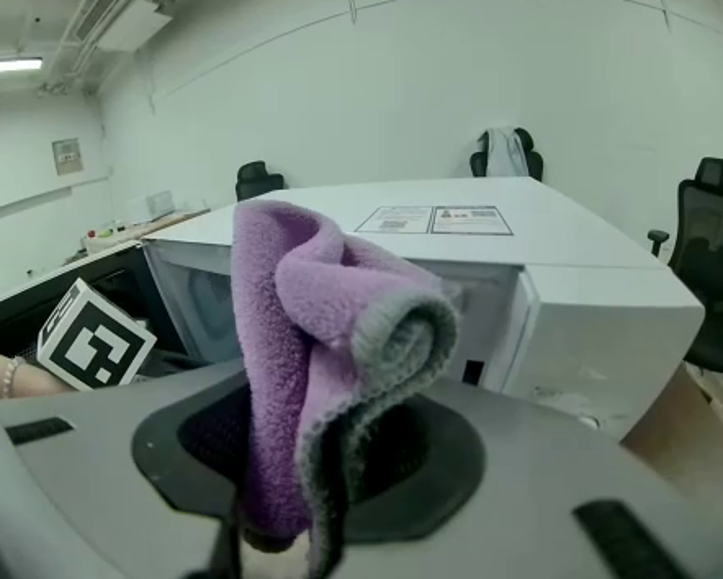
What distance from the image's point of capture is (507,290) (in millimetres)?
112

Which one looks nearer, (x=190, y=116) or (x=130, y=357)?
(x=130, y=357)

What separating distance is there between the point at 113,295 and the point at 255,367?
25.8 centimetres

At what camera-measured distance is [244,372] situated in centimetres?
8.6

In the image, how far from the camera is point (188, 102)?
1701 millimetres

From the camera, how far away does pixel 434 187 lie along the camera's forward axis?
0.28 m

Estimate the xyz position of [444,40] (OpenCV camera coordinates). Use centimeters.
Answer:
(63.9, -158.7, 112.7)

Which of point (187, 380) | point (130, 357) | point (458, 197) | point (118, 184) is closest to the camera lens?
point (187, 380)

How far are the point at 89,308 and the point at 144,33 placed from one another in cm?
347.8

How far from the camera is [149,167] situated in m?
2.23

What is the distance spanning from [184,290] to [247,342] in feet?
0.84

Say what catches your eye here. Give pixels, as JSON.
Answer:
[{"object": "purple cloth", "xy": [316, 329]}]

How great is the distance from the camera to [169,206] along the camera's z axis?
206.5 centimetres

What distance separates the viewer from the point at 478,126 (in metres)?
1.38

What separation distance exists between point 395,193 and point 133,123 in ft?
13.41

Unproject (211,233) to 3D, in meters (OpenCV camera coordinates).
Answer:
(-0.138, -0.049, 0.199)

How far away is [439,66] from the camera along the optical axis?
4.043 feet

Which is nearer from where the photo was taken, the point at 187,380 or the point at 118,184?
the point at 187,380
